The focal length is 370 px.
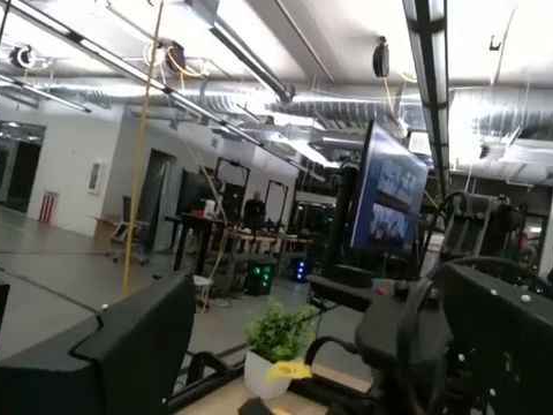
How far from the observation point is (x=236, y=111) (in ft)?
16.407

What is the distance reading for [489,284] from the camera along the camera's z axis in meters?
0.087

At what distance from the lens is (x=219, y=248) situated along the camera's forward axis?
4.927 metres

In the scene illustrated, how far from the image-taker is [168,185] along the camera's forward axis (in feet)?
17.418

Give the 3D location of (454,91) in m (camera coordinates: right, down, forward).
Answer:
(1.748, -1.138, 3.629)

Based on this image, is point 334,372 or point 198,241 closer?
point 334,372

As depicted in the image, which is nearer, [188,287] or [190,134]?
[188,287]

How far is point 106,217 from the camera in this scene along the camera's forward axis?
5.706 meters

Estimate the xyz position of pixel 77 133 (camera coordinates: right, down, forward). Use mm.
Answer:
(-3062, -1147, 5776)

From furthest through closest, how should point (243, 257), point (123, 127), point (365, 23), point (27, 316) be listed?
point (123, 127) > point (243, 257) > point (365, 23) > point (27, 316)

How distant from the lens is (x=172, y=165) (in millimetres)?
5298

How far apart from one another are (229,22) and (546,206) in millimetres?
4299

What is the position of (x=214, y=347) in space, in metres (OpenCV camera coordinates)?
(-0.523, 1.190, 3.165)

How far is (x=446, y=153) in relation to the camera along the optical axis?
12.184ft

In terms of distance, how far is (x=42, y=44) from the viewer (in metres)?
4.877

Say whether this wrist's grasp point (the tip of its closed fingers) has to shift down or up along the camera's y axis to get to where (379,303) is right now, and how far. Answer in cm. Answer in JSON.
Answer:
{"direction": "down", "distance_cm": 5.1}

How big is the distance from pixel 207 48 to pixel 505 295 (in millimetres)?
4683

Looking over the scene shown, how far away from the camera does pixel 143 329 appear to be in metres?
0.074

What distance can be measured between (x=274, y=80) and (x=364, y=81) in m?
1.013

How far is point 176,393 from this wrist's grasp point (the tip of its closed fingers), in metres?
0.554

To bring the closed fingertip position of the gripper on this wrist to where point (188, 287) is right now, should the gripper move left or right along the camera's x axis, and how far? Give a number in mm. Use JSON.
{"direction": "left", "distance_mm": 35}

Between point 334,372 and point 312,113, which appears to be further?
point 312,113

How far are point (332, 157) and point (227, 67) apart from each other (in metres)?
1.901

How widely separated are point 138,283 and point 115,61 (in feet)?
8.918

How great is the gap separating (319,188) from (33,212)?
174.87 inches

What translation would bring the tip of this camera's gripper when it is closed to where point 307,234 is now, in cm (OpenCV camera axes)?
(42.8, 36.7, 525.3)

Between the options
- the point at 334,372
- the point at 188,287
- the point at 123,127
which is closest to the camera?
the point at 188,287
